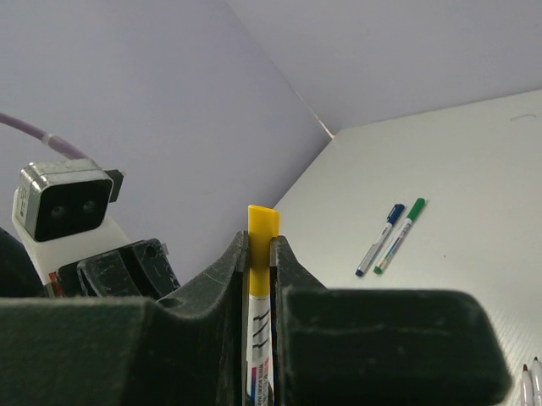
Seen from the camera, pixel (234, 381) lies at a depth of 8.5 cm.
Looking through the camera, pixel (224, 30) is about 84.3 cm away.
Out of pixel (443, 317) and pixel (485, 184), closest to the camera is pixel (443, 317).
